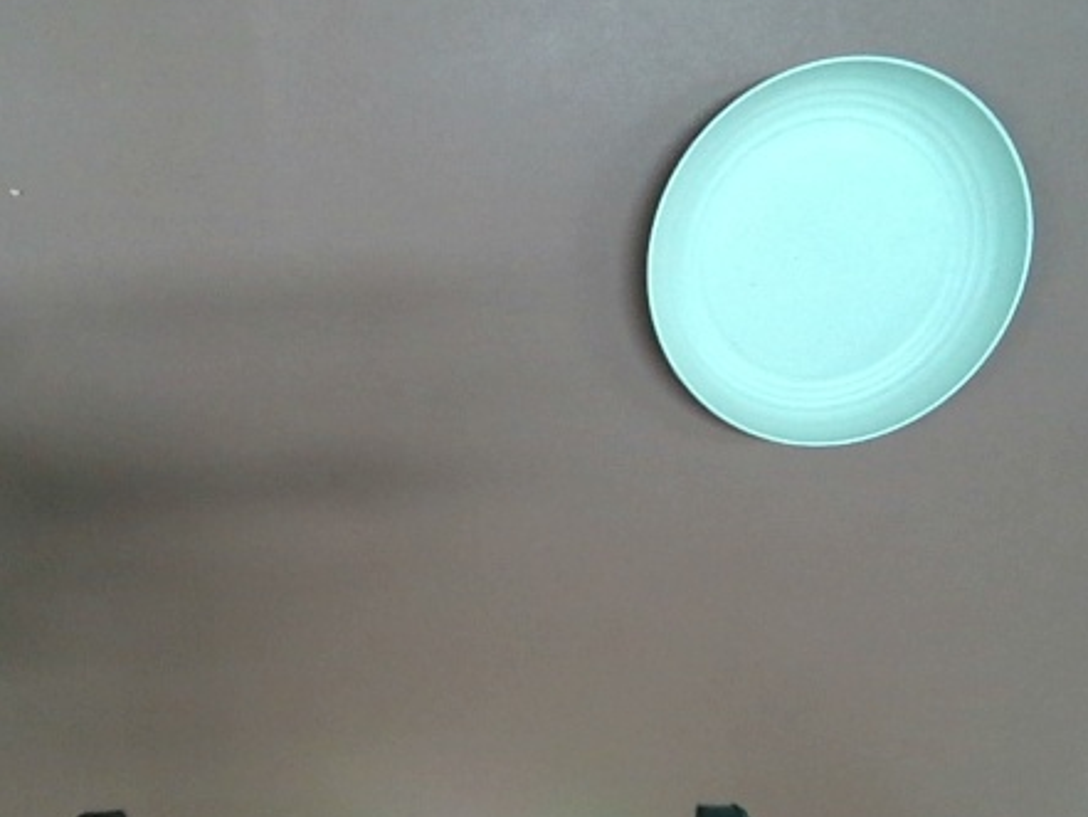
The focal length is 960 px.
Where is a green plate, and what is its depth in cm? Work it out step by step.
Position in the image: (842, 228)
Endpoints: (841, 58), (841, 443)
Size in pixels = 443 - 58 = 385 px
Physical size: about 22.5 cm
Depth = focal length * physical size / size in pixels = 960 * 22.5 / 385 = 56.1 cm
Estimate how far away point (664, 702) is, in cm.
68.6
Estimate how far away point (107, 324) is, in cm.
59.7
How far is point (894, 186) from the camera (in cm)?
55.9
